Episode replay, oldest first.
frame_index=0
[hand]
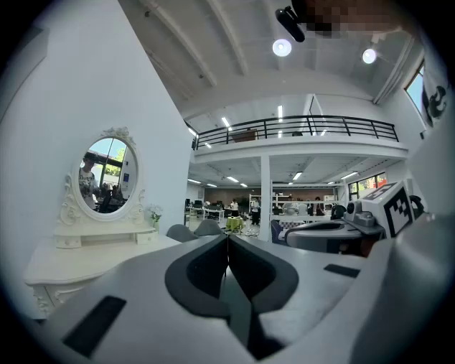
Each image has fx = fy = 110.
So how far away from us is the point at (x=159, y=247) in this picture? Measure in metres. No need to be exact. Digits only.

0.7

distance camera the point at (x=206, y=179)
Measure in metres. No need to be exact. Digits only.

5.8

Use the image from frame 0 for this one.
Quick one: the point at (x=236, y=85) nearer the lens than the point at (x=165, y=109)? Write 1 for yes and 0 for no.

0

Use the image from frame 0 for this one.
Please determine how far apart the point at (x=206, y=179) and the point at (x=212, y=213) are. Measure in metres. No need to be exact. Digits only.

2.1

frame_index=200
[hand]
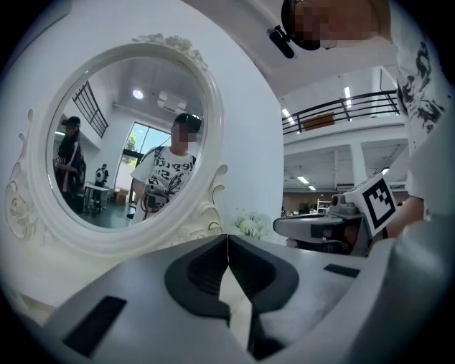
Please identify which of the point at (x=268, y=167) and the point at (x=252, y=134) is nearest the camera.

point at (x=252, y=134)

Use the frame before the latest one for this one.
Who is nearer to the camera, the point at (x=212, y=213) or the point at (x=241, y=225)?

point at (x=241, y=225)

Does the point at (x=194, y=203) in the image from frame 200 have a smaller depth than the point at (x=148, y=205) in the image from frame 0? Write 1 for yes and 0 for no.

1

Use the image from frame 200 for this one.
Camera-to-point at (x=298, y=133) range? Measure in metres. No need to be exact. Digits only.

2.2

